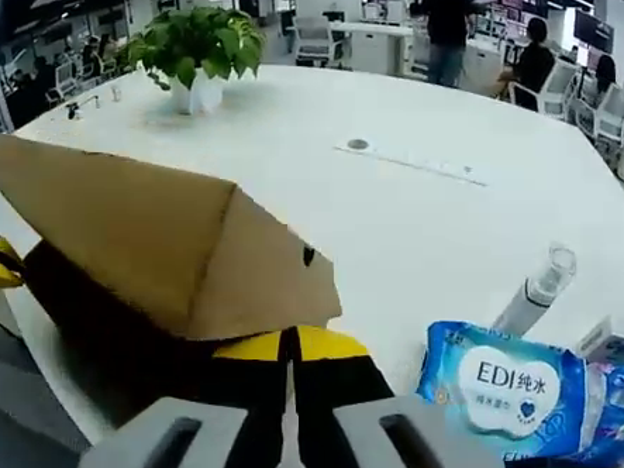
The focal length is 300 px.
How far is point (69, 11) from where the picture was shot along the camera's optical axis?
3.067 m

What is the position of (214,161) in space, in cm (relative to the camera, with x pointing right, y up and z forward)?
(-17.7, 13.1, 50.9)

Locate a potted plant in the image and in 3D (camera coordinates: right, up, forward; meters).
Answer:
(196, 47), at (-0.265, 0.429, 0.551)

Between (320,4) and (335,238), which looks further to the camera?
(320,4)

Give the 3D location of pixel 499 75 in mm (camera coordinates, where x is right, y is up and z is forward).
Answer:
(1853, 1432, 2133)

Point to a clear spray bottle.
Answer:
(537, 293)

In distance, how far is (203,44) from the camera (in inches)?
21.84

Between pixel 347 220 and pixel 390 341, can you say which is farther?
pixel 347 220

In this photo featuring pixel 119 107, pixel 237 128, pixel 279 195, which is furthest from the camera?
pixel 119 107

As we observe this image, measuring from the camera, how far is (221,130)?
0.613 meters

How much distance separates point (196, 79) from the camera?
63.4cm

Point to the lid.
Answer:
(147,237)

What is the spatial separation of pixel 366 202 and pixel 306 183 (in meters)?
0.100

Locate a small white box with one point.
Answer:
(609, 343)

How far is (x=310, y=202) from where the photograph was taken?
417 millimetres

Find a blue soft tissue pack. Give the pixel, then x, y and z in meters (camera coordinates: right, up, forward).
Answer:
(499,388), at (0.150, -0.128, 0.179)

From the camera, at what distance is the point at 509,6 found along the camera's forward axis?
5.861 ft

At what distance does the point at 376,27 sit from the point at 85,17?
5726mm

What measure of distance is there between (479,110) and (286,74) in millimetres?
686

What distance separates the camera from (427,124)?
2.026 feet

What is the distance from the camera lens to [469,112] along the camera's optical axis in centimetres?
68.8

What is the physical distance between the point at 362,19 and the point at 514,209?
5442 mm
